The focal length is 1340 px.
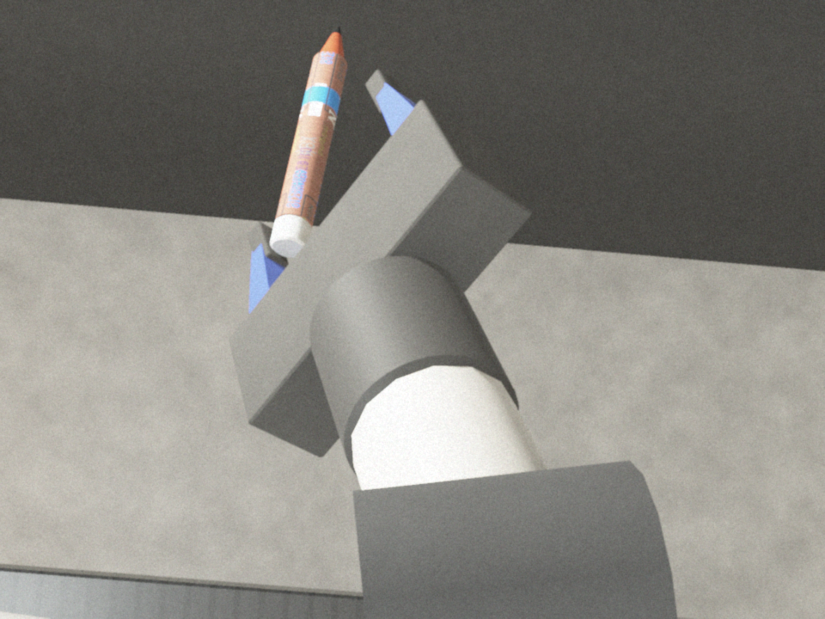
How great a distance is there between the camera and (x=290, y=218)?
0.525 metres

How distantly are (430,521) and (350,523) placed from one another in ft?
4.174

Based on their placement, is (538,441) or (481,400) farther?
(538,441)

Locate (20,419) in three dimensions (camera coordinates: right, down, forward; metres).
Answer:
(-0.459, 0.128, 1.568)

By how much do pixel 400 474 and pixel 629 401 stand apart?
1.278 m

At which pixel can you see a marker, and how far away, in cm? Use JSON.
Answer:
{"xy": [310, 150], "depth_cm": 54.2}

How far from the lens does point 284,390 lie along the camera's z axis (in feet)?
1.472

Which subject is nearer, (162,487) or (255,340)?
(255,340)

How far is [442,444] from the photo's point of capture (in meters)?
0.353

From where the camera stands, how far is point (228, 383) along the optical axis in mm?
1583

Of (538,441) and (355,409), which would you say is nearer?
(355,409)

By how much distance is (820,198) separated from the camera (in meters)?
1.232

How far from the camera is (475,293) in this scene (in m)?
1.608

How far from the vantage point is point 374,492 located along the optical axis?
1.099ft

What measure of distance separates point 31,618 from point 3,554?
0.770 metres

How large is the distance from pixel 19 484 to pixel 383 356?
1.270 meters

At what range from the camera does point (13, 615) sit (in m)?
0.828

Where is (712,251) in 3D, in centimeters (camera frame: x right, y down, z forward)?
(34.8, -6.7, 155.6)
